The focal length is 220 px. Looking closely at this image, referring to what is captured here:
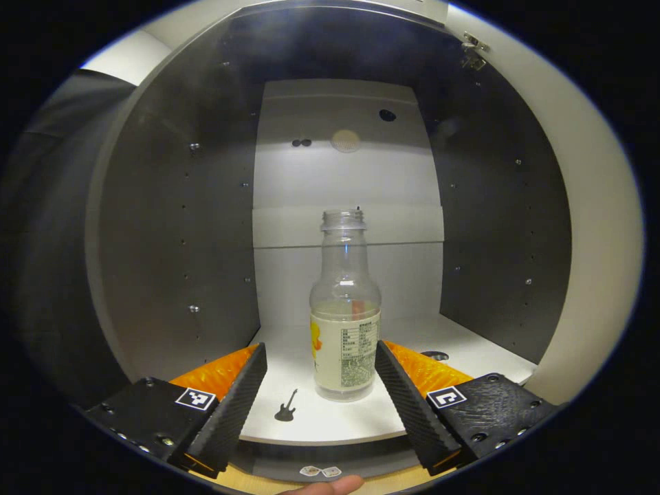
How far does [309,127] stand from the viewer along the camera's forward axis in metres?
0.359

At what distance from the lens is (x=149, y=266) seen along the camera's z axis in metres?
0.111

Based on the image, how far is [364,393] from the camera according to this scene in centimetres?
16.2

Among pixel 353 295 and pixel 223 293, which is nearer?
pixel 353 295

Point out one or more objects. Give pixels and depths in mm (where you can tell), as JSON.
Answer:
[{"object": "open cabinet", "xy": [176, 240], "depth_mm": 146}, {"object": "small guitar-shaped sticker", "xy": [286, 405], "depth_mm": 150}, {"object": "hinge", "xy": [472, 51]}]

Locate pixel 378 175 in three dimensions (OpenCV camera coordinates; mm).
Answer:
(87, -145, 366)

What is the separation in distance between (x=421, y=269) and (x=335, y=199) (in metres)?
0.205

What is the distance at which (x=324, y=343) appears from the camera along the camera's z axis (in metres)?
0.159

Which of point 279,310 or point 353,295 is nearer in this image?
point 353,295

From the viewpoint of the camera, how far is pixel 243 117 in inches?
10.78

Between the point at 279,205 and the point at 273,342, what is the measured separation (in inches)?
9.69

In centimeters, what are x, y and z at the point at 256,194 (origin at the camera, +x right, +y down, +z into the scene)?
(-12.6, -10.4, 35.2)

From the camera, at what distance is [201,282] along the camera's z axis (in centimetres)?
18.3

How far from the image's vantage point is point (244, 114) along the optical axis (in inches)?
10.71

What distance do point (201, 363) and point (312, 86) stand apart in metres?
0.568

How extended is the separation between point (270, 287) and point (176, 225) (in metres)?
0.229

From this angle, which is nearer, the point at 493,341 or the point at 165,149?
the point at 165,149

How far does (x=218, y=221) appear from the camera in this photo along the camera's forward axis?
228mm
